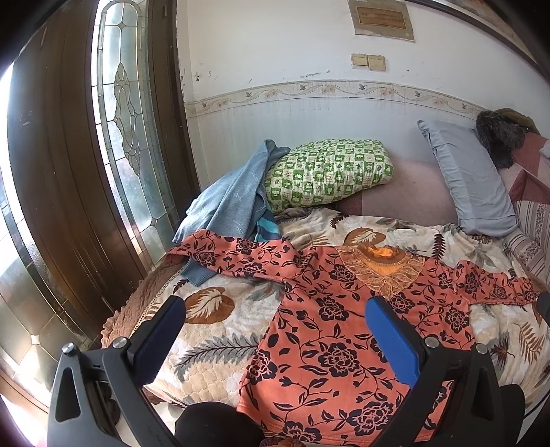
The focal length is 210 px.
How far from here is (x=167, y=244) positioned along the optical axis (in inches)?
42.32

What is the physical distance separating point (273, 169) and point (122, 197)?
2.257 ft

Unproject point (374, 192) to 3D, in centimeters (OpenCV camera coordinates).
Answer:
(39.4, -17.4, 74.8)

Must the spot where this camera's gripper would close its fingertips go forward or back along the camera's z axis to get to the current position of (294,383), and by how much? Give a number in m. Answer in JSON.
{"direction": "forward", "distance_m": 0.164}

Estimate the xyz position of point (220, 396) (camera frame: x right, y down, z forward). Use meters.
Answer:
(-0.097, 0.289, 0.292)

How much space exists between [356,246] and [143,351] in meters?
0.64

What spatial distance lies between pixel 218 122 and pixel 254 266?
966mm

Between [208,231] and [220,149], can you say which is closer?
[208,231]

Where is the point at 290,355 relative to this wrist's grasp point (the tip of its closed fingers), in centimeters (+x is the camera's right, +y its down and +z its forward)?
(3.0, 18.1, 21.0)

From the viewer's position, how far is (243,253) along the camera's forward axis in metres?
0.62

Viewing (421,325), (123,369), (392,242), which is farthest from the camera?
(392,242)

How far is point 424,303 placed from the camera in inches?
15.64

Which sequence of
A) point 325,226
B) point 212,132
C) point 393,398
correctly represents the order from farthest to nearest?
point 212,132
point 325,226
point 393,398

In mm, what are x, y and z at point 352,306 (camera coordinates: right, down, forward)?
(175, 157, 434)

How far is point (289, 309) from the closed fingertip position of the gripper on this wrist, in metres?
0.32

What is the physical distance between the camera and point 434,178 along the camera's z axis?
686 millimetres

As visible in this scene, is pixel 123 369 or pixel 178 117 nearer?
pixel 123 369

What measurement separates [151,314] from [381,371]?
0.52 metres

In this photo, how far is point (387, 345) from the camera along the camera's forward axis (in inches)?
3.15

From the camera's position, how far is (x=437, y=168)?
0.72 metres

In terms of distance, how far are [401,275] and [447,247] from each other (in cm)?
28.5

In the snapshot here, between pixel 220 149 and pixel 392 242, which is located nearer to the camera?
pixel 392 242

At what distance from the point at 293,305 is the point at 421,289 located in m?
0.34

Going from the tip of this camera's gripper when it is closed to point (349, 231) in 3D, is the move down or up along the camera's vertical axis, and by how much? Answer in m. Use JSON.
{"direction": "up", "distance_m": 0.053}

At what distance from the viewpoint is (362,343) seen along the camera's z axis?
13.57 inches

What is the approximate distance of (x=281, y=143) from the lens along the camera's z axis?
42.19 inches

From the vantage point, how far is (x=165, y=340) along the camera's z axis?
0.270 feet
